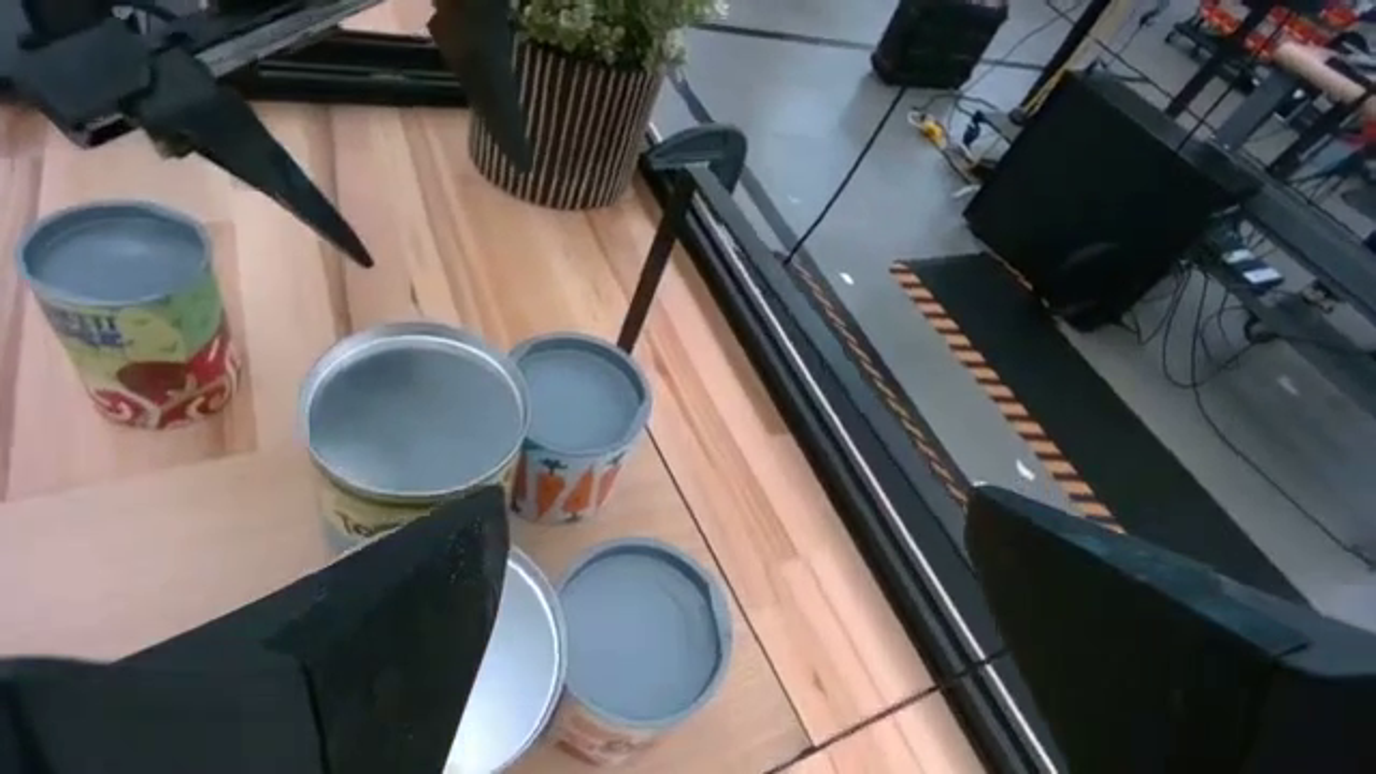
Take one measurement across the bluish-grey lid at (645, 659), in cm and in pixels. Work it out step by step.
Real span ≈ 6.1 cm
Edges: (645, 540), (645, 725)
Span in the image = 725 − 540 = 185 px
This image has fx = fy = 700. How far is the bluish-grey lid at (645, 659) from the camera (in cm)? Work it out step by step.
Distance from the camera = focal length × real span ÷ span in the image = 700 × 6.1 ÷ 185 = 23.1 cm
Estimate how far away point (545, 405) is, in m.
0.285
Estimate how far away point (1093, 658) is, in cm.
8.1
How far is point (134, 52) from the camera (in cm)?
21.3
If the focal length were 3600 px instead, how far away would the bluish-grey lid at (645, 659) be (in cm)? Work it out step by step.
Distance from the camera = focal length × real span ÷ span in the image = 3600 × 6.1 ÷ 185 = 118.7 cm
